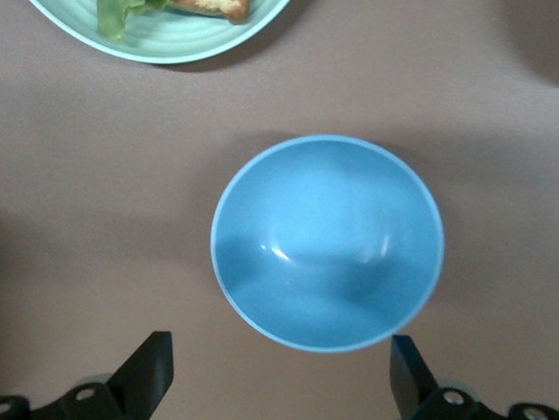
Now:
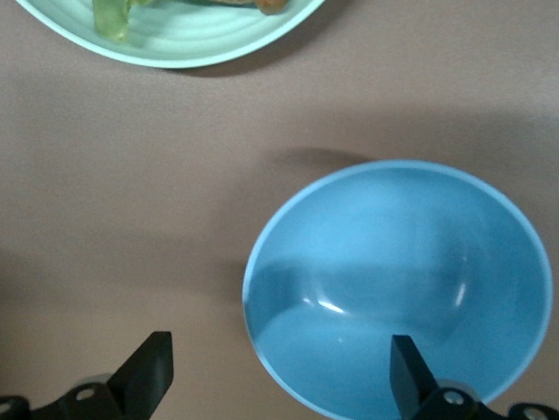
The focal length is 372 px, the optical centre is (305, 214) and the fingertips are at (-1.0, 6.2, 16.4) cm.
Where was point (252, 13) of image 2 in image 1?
[222, 23]
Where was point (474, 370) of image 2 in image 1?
[388, 309]
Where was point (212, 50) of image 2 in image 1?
[191, 50]
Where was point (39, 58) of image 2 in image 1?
[49, 53]
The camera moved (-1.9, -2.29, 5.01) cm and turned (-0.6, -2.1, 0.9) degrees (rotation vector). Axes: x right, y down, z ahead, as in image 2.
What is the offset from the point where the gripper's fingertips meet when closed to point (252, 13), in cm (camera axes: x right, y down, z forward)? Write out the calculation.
Same point in image 1: (222, 23)
Lens distortion: small
With the camera's turn undone = (222, 23) rotated by (0.6, 2.1, -0.9) degrees = (233, 21)
Disparity in x = 233 − 252 = -19 px
Pixels from centre = 233 − 305 = -72 px
Depth = (focal length × move right − pixels from centre × move ahead) ÷ disparity = (372 × (-1.9) − (-72) × 5.01) ÷ (-19) = (-706.8 − (-360.72)) ÷ (-19) = -346.08 ÷ (-19) = 18.2 cm
Right of the camera = (x − centre x) × depth ÷ focal length = (252 − 305) × 18.2 ÷ 372 = -2.6 cm
Down from the camera = (y − centre y) × depth ÷ focal length = (13 − 214) × 18.2 ÷ 372 = -9.8 cm
Offset = (right, down, depth) − fingertips = (-2.6, -9.8, 18.2) − (-1.0, 6.2, 16.4) = (-1.6, -16.0, 1.8) cm
Would closing now pinch that exact spot? no
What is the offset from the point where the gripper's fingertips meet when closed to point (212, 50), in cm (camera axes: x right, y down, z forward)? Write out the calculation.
Same point in image 1: (191, 50)
Lens distortion: small
With the camera's turn undone = (191, 50) rotated by (0.6, 2.1, -0.9) degrees = (203, 49)
Disparity in x = 203 − 212 = -9 px, too small to triangulate
Estimated depth ≈ 17.2 cm
Right of the camera = (x − centre x) × depth ÷ focal length = (212 − 305) × 17.2 ÷ 372 = -4.3 cm
Down from the camera = (y − centre y) × depth ÷ focal length = (50 − 214) × 17.2 ÷ 372 = -7.6 cm
Offset = (right, down, depth) − fingertips = (-4.3, -7.6, 17.2) − (-1.0, 6.2, 16.4) = (-3.3, -13.8, 0.8) cm
Would closing now pinch that exact spot? no
